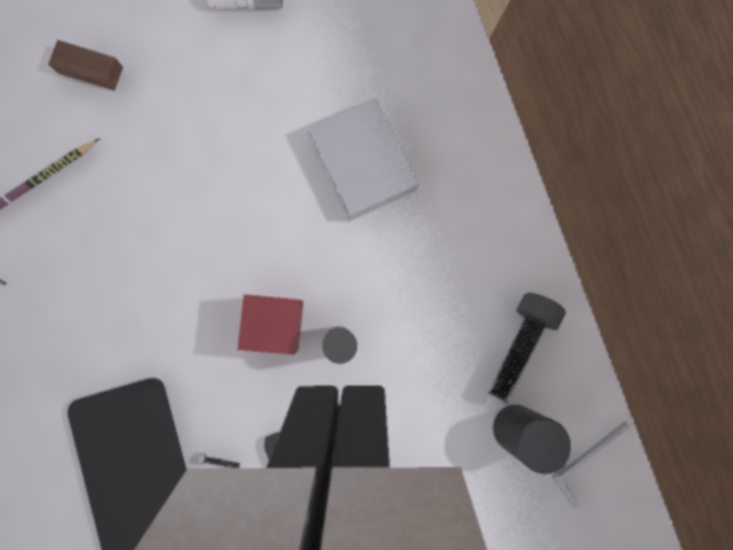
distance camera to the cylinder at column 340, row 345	31.4 cm
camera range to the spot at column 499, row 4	115.2 cm
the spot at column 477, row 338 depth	39.2 cm
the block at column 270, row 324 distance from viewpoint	33.8 cm
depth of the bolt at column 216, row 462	36.0 cm
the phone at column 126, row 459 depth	35.4 cm
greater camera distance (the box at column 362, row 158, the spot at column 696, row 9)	the spot at column 696, row 9
